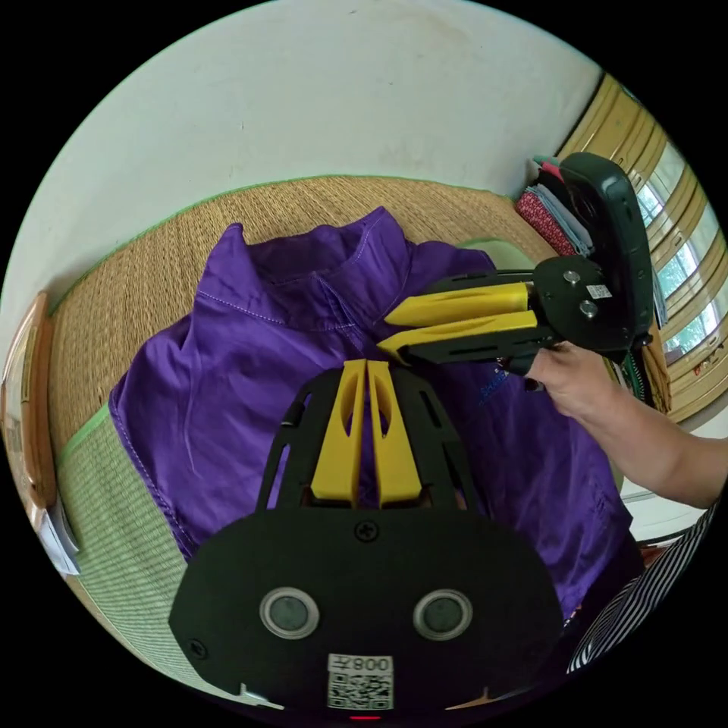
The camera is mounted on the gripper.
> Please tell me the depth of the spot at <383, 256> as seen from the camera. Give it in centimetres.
26.6 centimetres
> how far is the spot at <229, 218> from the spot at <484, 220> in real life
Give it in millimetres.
727 millimetres
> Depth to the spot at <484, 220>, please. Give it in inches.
21.3 inches
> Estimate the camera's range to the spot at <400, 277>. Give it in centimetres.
27.0 centimetres
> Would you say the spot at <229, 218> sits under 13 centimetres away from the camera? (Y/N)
N
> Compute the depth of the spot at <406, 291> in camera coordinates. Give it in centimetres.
26.5 centimetres
